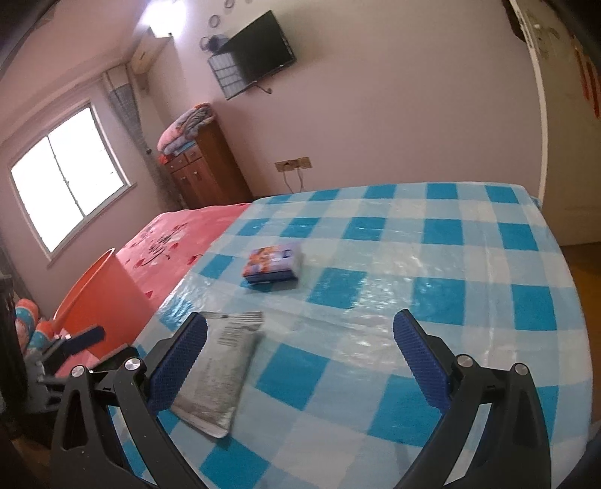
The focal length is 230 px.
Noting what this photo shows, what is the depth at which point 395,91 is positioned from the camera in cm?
97.6

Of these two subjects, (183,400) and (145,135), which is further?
(145,135)

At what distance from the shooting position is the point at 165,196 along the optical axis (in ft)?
8.258

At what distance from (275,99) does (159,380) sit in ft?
5.717

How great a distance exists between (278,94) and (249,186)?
103.5cm

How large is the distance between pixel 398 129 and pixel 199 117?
159.3 cm

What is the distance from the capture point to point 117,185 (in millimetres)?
2095

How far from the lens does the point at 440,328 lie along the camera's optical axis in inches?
6.85

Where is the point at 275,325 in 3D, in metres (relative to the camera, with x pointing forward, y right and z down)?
(0.246, -0.031, 0.084)

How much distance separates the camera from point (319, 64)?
3.493ft

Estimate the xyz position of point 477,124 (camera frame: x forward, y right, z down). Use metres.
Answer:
(0.831, 0.927, -0.661)

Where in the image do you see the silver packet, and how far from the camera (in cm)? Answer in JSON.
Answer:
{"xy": [222, 372], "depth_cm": 18.9}

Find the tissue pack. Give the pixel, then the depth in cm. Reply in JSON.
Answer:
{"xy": [274, 261], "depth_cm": 29.5}

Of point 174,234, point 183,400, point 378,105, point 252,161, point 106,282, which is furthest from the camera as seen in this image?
point 252,161

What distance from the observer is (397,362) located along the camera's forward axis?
16.8 cm

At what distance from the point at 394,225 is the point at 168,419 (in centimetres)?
38.4

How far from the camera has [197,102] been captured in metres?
1.752

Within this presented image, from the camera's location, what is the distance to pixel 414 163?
1.222 metres

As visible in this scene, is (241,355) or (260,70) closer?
(241,355)
